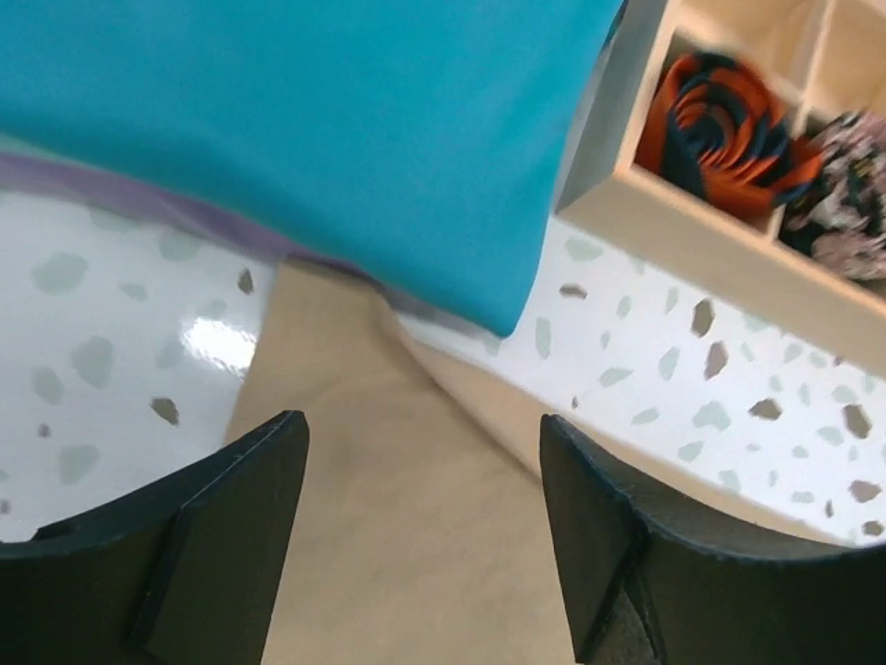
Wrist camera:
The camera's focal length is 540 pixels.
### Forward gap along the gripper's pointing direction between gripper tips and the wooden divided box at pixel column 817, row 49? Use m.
0.186

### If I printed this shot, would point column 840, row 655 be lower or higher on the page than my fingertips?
lower

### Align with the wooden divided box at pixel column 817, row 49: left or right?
right

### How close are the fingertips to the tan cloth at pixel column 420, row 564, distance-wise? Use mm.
110

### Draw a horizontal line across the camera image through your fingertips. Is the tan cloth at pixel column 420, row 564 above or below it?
below

